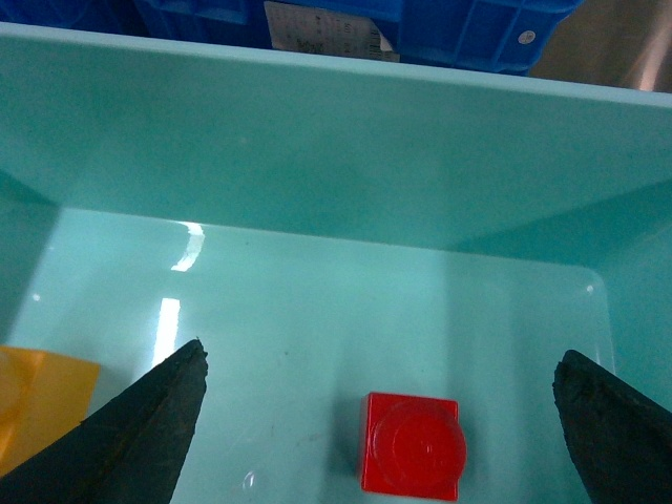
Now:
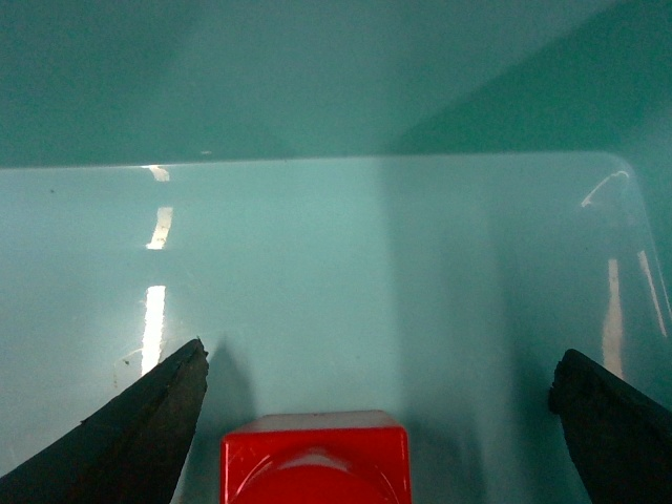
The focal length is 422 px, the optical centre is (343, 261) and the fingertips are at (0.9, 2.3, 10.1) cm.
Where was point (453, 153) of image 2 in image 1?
[489, 255]
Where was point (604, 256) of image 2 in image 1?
[579, 328]
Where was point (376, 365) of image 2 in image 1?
[433, 378]
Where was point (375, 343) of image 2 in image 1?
[433, 365]
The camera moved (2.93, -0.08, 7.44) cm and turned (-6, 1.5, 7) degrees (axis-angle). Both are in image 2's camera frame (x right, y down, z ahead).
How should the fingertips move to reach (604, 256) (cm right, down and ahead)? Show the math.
Match in image 1: (579, 328)
Lens distortion: small
With the camera's turn undone = (579, 328) rotated by (6, -1.5, -7) degrees = (567, 255)
Disparity in x = 567 − 604 = -37 px
Pixels from centre = 567 − 343 = 224 px
Depth = (focal length × move right − pixels from centre × move ahead) ÷ disparity = (422 × 2.93 − 224 × 7.44) ÷ (-37) = (1236.46 − 1666.56) ÷ (-37) = -430.1 ÷ (-37) = 11.6 cm
Right of the camera = (x − centre x) × depth ÷ focal length = (604 − 343) × 11.6 ÷ 422 = 7.2 cm
Down from the camera = (y − centre y) × depth ÷ focal length = (256 − 261) × 11.6 ÷ 422 = -0.1 cm
Offset = (right, down, depth) − fingertips = (7.2, -0.1, 11.6) − (0.9, 2.3, 10.1) = (6.3, -2.4, 1.5) cm
Would the fingertips close on that exact spot? no
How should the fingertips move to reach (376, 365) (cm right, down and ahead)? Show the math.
Match in image 1: (433, 378)
Lens distortion: small
With the camera's turn undone = (433, 378) rotated by (6, -1.5, -7) degrees = (430, 320)
Disparity in x = 430 − 376 = 54 px
Pixels from centre = 430 − 343 = 87 px
Depth = (focal length × move right − pixels from centre × move ahead) ÷ disparity = (422 × 2.93 − 87 × 7.44) ÷ 54 = (1236.46 − 647.28) ÷ 54 = 589.18 ÷ 54 = 10.9 cm
Right of the camera = (x − centre x) × depth ÷ focal length = (376 − 343) × 10.9 ÷ 422 = 0.9 cm
Down from the camera = (y − centre y) × depth ÷ focal length = (365 − 261) × 10.9 ÷ 422 = 2.7 cm
Offset = (right, down, depth) − fingertips = (0.9, 2.7, 10.9) − (0.9, 2.3, 10.1) = (0.0, 0.4, 0.8) cm
Would the fingertips close on that exact spot? maybe
